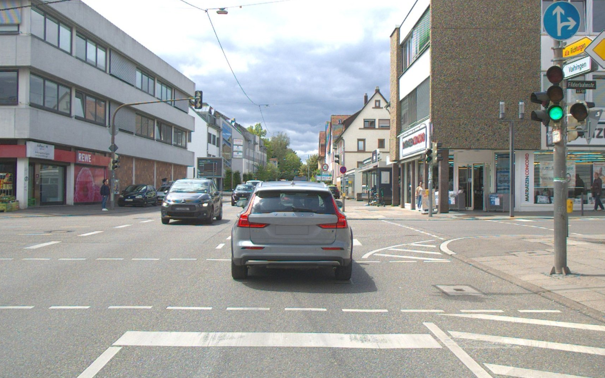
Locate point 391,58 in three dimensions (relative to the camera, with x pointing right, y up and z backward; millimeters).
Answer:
(5885, 8184, -37580)

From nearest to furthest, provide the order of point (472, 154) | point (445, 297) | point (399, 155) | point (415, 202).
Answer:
1. point (445, 297)
2. point (472, 154)
3. point (415, 202)
4. point (399, 155)

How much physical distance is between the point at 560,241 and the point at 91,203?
32585 millimetres

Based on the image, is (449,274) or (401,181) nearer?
(449,274)

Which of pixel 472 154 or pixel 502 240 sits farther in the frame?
pixel 472 154

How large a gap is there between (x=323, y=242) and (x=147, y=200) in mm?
32051

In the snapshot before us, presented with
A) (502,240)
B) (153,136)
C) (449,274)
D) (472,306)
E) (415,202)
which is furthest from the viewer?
(153,136)

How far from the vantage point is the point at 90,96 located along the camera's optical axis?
38309mm

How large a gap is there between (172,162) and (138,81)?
9.35 metres

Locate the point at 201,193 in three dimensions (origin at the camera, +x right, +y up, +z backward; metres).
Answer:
(-3.71, -0.18, -21.09)

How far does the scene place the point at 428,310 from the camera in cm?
691

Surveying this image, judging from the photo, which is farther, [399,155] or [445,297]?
[399,155]

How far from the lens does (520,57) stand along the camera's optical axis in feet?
85.7

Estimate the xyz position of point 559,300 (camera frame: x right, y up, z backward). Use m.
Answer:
(3.32, -1.37, -7.44)

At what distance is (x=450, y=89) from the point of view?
26.3 metres

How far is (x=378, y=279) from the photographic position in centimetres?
908

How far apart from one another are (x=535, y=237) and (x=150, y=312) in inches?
408

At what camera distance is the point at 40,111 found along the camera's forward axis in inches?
1257

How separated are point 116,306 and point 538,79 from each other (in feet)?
79.7

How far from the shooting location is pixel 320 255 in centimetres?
780

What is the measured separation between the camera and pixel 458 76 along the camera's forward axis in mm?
26336

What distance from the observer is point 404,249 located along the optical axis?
1279cm

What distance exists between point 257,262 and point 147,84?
46935mm
